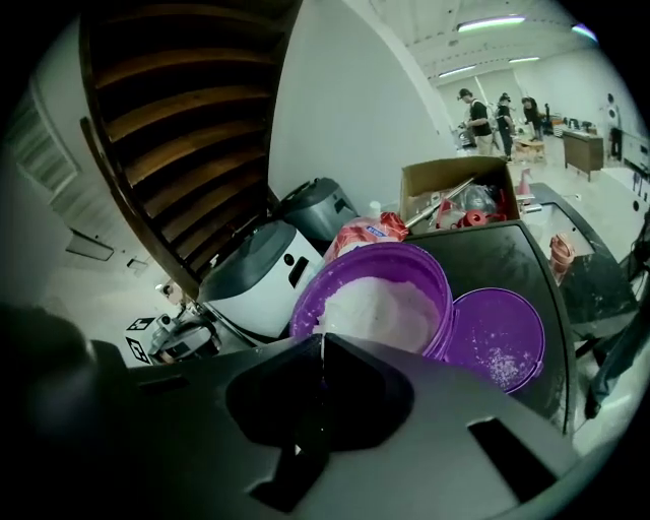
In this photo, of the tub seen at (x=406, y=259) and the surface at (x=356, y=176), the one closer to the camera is the tub seen at (x=406, y=259).
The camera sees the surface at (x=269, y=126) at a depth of 111.2 cm.
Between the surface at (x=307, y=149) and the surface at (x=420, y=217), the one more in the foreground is the surface at (x=420, y=217).
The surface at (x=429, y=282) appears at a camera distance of 14.9 cm.
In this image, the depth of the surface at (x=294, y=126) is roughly 107.2 cm.
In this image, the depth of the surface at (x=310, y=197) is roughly 98.1 cm.
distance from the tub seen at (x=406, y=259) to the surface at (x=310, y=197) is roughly 92.9 cm
